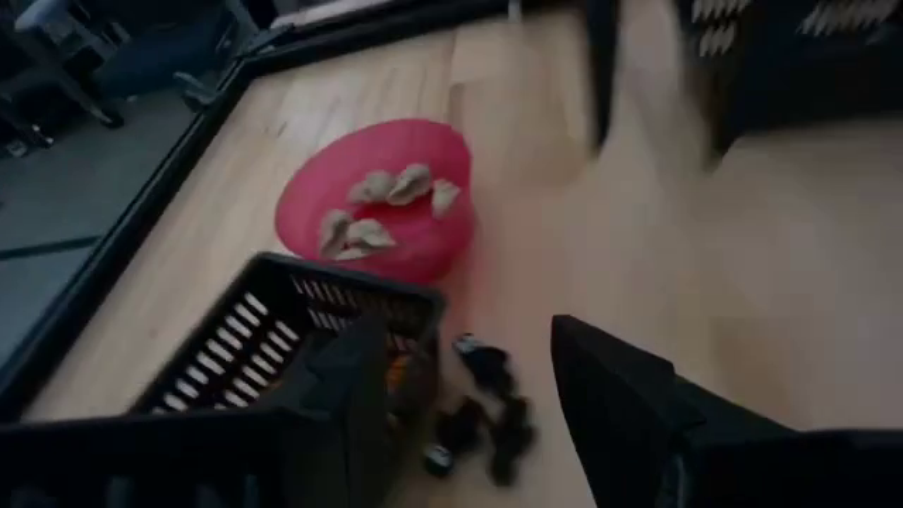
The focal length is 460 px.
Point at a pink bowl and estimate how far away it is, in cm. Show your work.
Pixel: (304, 212)
Edges: (295, 173), (473, 213)
Apparent span = sqrt((473 - 295)^2 + (213 - 173)^2) = 182 px
Actual span: about 11.2 cm
Distance from the camera = focal length * actual span / apparent span = 460 * 11.2 / 182 = 28.3 cm
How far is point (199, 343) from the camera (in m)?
0.209
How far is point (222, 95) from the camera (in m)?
0.468
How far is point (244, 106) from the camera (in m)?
0.471
